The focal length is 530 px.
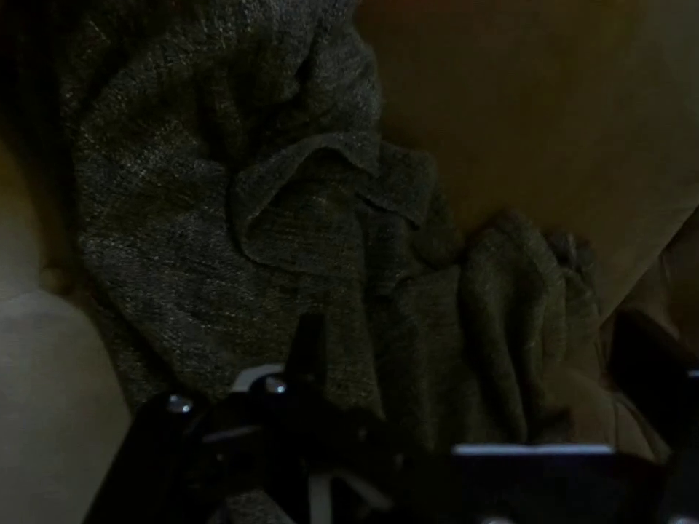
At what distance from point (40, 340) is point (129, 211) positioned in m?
0.09

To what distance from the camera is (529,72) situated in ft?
1.63

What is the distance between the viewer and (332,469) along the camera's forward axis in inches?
3.63

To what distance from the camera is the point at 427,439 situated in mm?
436

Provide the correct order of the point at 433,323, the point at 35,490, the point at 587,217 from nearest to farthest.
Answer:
1. the point at 35,490
2. the point at 433,323
3. the point at 587,217

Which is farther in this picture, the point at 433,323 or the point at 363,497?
the point at 433,323

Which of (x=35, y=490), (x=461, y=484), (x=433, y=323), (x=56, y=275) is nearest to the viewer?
(x=461, y=484)

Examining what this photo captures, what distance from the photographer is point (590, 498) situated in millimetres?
82

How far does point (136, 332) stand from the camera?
1.099 ft

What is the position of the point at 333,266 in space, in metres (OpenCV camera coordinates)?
(-0.012, 0.003, 0.406)

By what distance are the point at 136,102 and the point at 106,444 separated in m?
0.20

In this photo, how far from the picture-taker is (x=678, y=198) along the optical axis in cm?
69.7

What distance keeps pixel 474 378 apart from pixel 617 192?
0.958 ft

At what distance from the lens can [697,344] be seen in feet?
2.53

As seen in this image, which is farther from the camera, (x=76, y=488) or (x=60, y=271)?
(x=60, y=271)

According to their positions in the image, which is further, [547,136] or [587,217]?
[587,217]

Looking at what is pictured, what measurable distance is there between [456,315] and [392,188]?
17.0 cm

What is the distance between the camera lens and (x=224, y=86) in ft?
1.16

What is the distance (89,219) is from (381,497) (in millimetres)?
306

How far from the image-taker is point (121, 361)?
0.33 m

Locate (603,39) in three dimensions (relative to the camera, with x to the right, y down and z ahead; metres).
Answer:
(0.249, -0.218, 0.515)

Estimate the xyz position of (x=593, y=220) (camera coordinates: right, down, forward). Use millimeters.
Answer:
(301, -51, 647)

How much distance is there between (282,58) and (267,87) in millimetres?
24
